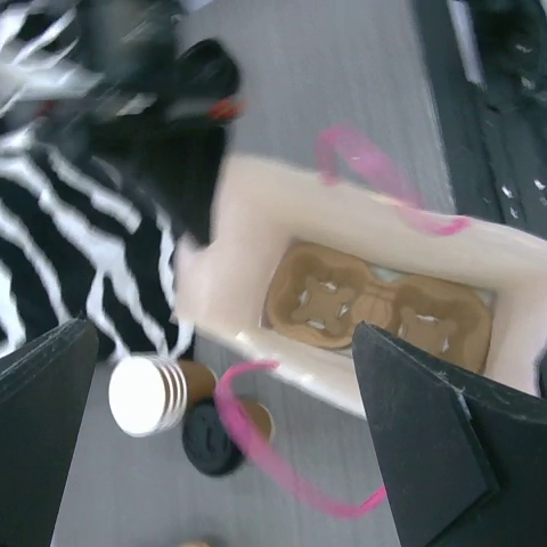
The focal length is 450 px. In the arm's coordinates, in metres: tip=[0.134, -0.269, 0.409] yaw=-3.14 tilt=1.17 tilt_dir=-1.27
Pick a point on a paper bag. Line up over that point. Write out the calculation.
Paper bag: at (238, 268)
Spot straight below the gripper: (439, 355)
Error right in the image ≈ -0.097 m
Error up in the image ≈ 0.062 m
Image right, in the arm's axes = (cos(yaw), sin(yaw)) = (cos(-3.14), sin(-3.14)) = (-1.000, -0.002)
Image up, in the arm's axes = (-sin(yaw), cos(yaw)) = (0.002, -1.000)
Move = error right × image right + error up × image up = -0.097 × (-1.000, -0.002) + 0.062 × (0.002, -1.000) = (0.097, -0.062) m
Target = tip + move = (0.134, -0.269) + (0.097, -0.062) = (0.231, -0.331) m
Length of the move = √(0.097² + (-0.062)²) = 0.115 m
Lined up already (within 0.02 m)? 0.115 ≥ 0.02, so no
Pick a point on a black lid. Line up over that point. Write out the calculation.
Black lid: at (211, 450)
Spot straight below the gripper: (439, 355)
Error right in the image ≈ -0.223 m
Error up in the image ≈ -0.102 m
Image right, in the arm's axes = (cos(yaw), sin(yaw)) = (cos(-3.14), sin(-3.14)) = (-1.000, -0.002)
Image up, in the arm's axes = (-sin(yaw), cos(yaw)) = (0.002, -1.000)
Move = error right × image right + error up × image up = -0.223 × (-1.000, -0.002) + (-0.102) × (0.002, -1.000) = (0.223, 0.102) m
Target = tip + move = (0.134, -0.269) + (0.223, 0.102) = (0.357, -0.167) m
Length of the move = √(0.223² + 0.102²) = 0.245 m
Lined up already (within 0.02 m)? 0.245 ≥ 0.02, so no
